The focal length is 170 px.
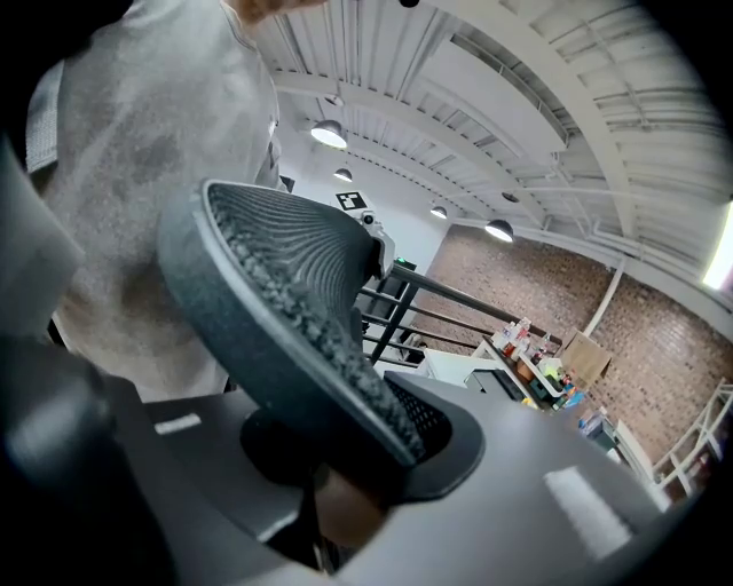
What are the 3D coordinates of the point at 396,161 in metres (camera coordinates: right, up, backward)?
(0.714, 3.090, -3.685)

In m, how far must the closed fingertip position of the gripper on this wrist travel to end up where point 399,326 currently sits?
1.21

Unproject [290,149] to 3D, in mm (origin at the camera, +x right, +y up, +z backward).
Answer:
(-1978, 3525, -3500)

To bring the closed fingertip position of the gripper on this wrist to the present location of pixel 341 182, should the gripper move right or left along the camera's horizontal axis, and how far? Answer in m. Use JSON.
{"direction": "left", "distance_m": 0.871}

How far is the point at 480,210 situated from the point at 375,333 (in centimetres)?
558.4

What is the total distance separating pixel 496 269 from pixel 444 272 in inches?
85.24

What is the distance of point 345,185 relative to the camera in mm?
5355

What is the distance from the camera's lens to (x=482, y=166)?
2144mm

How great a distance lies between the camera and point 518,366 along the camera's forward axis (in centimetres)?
94.2

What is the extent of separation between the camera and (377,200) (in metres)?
5.60

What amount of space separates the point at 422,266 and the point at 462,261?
6.158 feet

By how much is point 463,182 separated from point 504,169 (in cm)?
157.1

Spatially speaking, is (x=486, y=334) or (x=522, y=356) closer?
(x=522, y=356)

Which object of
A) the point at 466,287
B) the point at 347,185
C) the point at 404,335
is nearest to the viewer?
the point at 466,287

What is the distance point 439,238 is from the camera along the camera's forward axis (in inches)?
246.57

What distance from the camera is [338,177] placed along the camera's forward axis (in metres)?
5.22

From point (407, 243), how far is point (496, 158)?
4.38 m

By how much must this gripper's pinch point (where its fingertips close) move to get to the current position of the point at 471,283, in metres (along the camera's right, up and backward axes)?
(2.957, 0.164, -4.395)

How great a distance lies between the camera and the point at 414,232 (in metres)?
6.14

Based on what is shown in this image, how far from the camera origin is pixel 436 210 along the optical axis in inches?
185.49

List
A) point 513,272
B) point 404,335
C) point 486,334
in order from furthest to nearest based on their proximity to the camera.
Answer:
point 404,335, point 513,272, point 486,334

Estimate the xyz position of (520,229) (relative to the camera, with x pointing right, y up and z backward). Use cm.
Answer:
(351.2, 132.9, -310.0)

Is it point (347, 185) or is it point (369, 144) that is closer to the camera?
point (369, 144)

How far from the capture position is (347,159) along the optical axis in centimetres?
494.7

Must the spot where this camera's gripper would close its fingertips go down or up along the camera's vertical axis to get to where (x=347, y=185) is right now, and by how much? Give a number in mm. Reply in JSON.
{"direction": "up", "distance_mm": 3491}

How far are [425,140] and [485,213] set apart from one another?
3.06 m

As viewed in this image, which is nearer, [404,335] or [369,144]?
[369,144]
